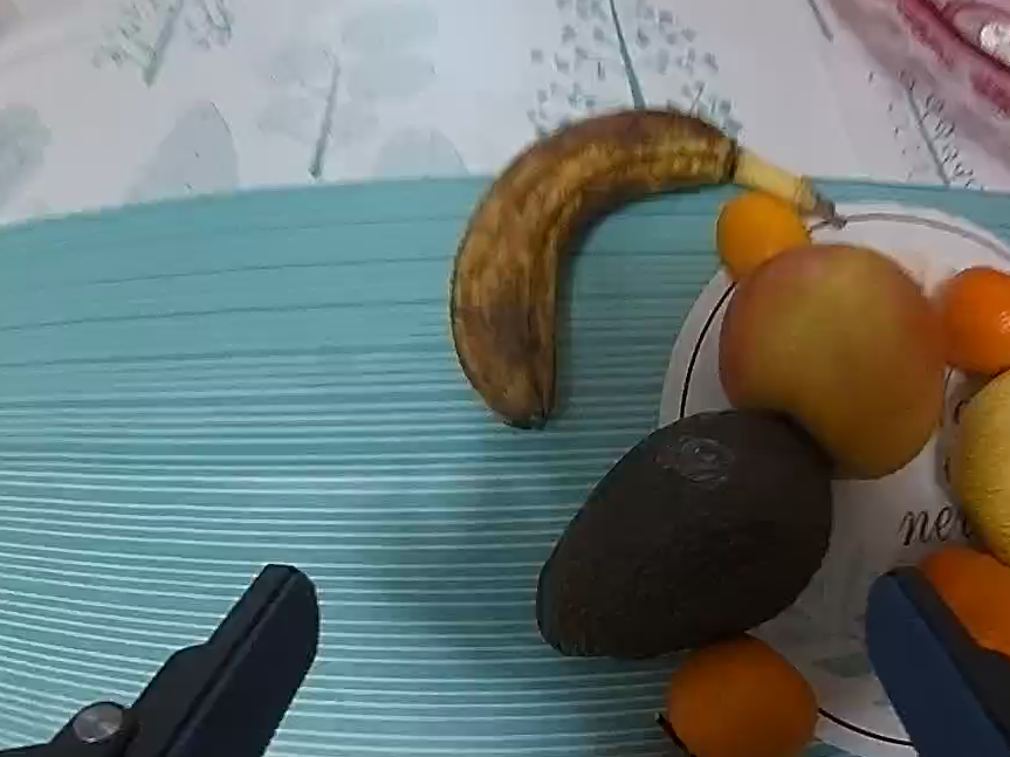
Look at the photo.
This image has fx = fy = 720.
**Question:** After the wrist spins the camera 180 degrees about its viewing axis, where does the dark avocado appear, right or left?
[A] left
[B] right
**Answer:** [A] left

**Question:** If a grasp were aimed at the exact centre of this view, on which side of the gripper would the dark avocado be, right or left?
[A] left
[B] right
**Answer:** [B] right

